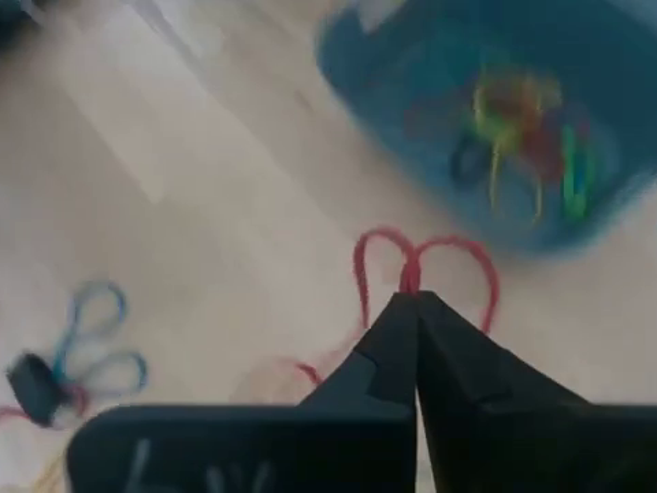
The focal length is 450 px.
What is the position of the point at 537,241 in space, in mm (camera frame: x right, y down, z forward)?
(139, -3, 285)

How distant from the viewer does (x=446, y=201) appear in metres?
0.310

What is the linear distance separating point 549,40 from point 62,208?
0.385 m

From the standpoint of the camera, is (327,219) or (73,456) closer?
(73,456)

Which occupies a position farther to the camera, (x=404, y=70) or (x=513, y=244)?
(x=404, y=70)

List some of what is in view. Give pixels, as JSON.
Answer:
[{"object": "red rubber band", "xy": [412, 270]}]

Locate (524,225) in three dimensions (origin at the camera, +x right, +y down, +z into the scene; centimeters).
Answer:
(13.2, -1.4, 28.9)

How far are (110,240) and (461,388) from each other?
0.343 m

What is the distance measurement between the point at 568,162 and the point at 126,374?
1.119ft

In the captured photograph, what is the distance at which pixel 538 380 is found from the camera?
6.3cm

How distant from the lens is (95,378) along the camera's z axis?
12.81 inches

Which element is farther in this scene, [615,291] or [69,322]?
[69,322]

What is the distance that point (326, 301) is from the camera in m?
0.309

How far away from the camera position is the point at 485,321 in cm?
28.6

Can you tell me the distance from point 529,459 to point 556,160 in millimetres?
293

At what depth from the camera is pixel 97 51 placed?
0.397m

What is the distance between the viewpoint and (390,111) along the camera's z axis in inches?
12.97

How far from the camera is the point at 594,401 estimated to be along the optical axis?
262 millimetres
